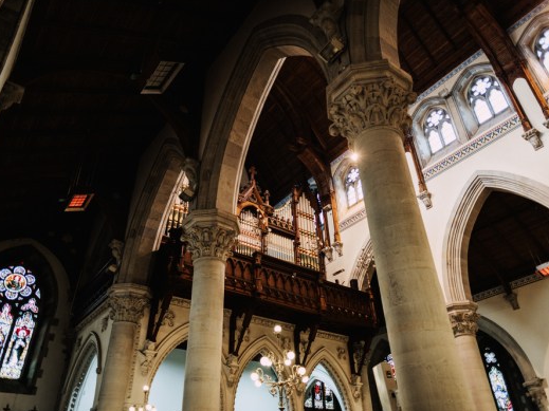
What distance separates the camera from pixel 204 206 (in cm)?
784

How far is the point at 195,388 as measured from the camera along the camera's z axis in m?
6.11

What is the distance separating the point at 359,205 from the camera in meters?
14.9

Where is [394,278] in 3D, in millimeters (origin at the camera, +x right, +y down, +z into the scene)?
(1079, 659, 3881)

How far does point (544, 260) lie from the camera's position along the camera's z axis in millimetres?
14634

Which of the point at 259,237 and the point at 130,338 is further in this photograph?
the point at 259,237

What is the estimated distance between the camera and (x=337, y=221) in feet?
50.5

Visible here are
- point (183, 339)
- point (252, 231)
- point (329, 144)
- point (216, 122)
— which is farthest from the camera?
point (329, 144)

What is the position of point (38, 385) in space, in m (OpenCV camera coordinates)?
(-6.64, 5.06, 12.06)

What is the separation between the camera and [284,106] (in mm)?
15711

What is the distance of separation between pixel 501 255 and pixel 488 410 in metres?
6.74

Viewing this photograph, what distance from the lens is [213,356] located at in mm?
6373

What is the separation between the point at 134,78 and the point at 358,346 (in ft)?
32.5

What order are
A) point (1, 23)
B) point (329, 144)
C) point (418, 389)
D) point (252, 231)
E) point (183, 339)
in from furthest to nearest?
point (329, 144) → point (252, 231) → point (183, 339) → point (1, 23) → point (418, 389)

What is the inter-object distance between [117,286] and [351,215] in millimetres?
8163

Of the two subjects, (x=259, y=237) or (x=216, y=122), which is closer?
(x=216, y=122)

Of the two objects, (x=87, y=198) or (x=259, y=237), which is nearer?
(x=87, y=198)

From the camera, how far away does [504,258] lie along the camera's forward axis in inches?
593

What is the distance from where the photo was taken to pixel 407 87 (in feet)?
16.4

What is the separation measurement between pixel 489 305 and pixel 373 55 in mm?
13484

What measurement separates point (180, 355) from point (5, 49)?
966 centimetres

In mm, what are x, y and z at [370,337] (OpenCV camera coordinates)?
(2913, 4003, 13014)

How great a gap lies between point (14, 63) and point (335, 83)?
5217 millimetres
